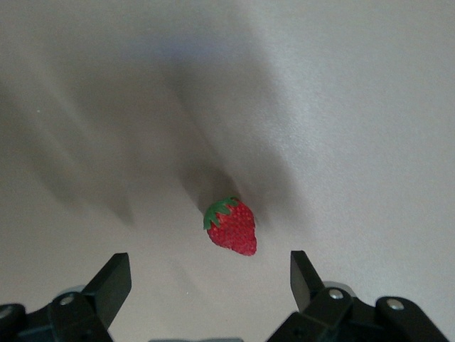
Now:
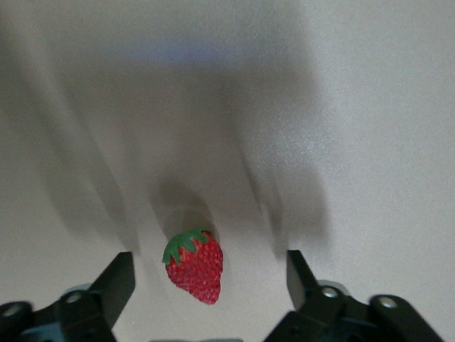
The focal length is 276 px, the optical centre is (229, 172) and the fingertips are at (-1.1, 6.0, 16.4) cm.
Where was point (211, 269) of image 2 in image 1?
[245, 225]
